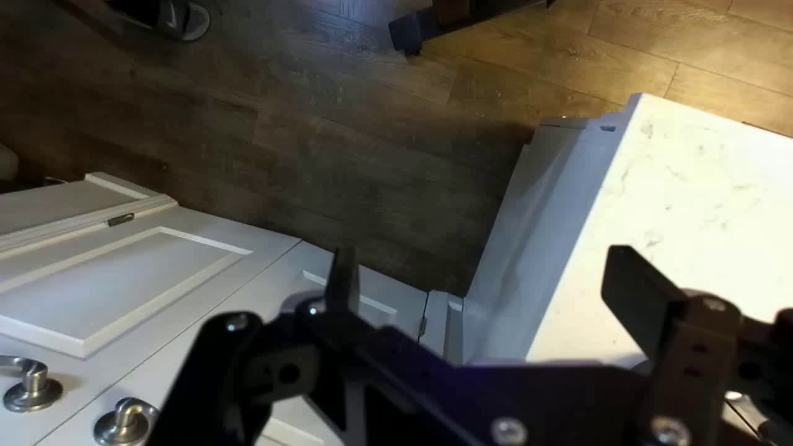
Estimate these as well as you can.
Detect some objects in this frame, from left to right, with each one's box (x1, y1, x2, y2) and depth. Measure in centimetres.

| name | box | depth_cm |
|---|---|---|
| white door | [0, 207, 299, 445] | 94.1 |
| white cabinet | [0, 173, 426, 446] | 103.3 |
| white door | [0, 173, 178, 255] | 121.8 |
| white door | [40, 242, 426, 446] | 140.7 |
| white cabinet | [463, 94, 793, 367] | 48.9 |

